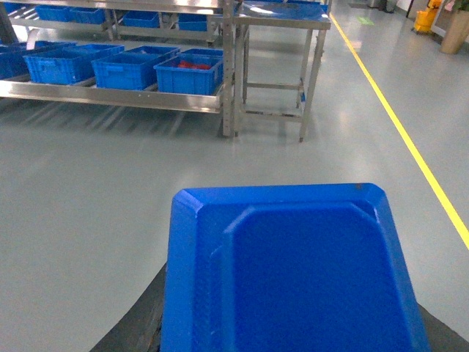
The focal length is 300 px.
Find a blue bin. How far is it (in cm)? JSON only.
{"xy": [174, 80], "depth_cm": 177.5}
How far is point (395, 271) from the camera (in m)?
0.062
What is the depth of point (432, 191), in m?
1.731
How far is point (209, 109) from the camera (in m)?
1.833
